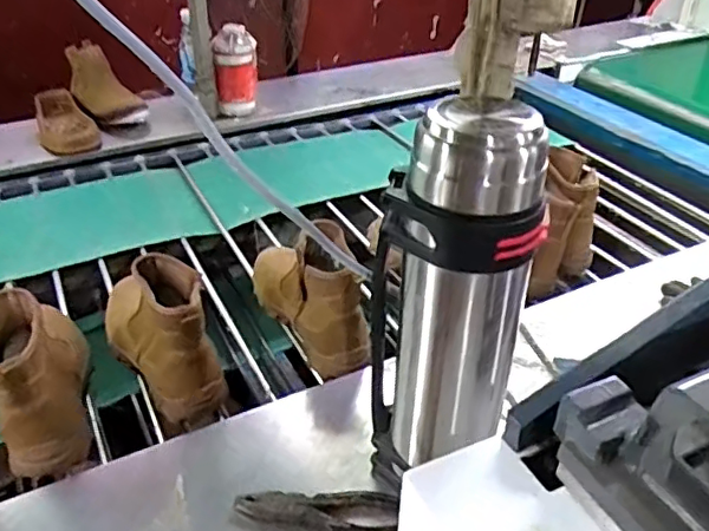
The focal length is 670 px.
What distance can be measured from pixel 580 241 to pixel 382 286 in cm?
56.4

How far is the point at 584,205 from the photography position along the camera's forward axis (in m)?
1.03

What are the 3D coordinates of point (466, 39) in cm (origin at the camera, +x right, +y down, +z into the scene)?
(10.6, -21.4, 62.9)

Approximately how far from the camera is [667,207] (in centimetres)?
140.5

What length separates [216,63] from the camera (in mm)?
1590

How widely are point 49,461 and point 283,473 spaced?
0.27m

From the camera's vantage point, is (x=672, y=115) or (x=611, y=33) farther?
(x=611, y=33)

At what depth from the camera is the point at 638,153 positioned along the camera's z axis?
1572mm

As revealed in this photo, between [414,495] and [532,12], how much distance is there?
428 mm

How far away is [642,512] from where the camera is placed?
1.532 ft

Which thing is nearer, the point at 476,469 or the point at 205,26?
the point at 476,469

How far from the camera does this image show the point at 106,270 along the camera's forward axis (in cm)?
118.5

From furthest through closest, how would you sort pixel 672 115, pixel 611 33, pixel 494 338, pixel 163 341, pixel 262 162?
pixel 611 33
pixel 672 115
pixel 262 162
pixel 163 341
pixel 494 338

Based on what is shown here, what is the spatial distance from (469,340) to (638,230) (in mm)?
869

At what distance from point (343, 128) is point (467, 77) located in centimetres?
111.2

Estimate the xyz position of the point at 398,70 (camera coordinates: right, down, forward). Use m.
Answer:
(0.124, -0.547, 1.860)

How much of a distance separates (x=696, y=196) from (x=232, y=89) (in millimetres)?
1095

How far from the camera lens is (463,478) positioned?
1.784 ft

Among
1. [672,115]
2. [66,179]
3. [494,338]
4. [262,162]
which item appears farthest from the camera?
[672,115]

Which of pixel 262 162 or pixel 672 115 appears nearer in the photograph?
pixel 262 162

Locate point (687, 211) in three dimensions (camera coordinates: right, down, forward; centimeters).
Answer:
(69.0, -11.1, 137.9)

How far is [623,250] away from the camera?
1223 millimetres

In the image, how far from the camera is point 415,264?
22.56 inches
